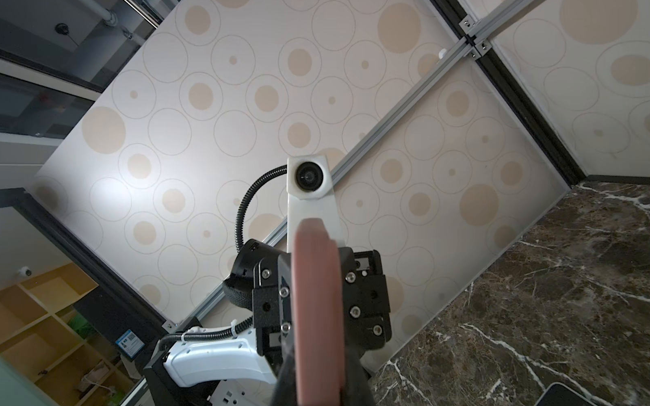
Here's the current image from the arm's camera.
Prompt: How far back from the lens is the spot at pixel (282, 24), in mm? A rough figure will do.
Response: 650

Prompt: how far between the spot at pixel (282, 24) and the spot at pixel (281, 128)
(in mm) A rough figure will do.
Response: 221

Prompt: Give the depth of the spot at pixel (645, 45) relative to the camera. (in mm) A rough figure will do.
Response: 425

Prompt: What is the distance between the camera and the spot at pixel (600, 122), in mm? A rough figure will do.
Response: 567

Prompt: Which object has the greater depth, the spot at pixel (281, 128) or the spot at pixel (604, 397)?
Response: spot at pixel (281, 128)

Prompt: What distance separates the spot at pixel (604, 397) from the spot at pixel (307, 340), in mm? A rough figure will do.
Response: 513

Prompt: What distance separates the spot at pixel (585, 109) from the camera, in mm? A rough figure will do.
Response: 574

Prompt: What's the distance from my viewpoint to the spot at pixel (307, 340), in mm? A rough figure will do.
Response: 69

